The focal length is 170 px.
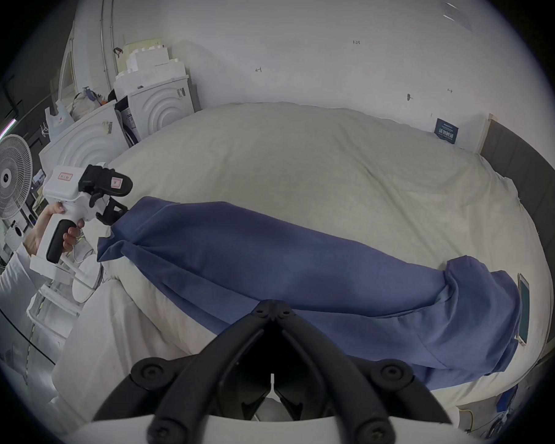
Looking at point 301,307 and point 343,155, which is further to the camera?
point 343,155

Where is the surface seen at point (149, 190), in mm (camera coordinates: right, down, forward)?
(-301, -77, 335)

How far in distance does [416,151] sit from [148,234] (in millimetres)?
711

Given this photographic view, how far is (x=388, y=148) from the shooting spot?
1.347 ft

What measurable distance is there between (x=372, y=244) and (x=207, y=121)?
869mm

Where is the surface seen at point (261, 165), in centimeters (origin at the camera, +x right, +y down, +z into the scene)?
(-3.3, -11.7, 35.1)

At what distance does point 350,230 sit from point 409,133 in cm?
73.9

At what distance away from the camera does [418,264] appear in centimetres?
18.0

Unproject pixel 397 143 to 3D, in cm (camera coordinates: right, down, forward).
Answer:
(39.8, -26.1, 45.0)

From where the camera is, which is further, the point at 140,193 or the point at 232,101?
the point at 232,101

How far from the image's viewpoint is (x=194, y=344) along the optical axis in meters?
0.147

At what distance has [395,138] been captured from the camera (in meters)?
0.487

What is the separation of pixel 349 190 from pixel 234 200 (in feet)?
0.643

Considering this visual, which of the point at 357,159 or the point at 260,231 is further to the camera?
the point at 357,159

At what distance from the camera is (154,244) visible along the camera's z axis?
0.644 feet

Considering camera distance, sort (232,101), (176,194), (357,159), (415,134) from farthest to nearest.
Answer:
(232,101), (415,134), (357,159), (176,194)

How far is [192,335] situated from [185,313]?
27 mm

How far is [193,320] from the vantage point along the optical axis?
16.3 centimetres

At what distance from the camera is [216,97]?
3.761 ft

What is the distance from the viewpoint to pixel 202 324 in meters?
0.156

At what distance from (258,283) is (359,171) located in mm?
291

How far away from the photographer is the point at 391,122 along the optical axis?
2.240ft

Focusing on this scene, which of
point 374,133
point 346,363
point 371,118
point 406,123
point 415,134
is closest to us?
point 346,363
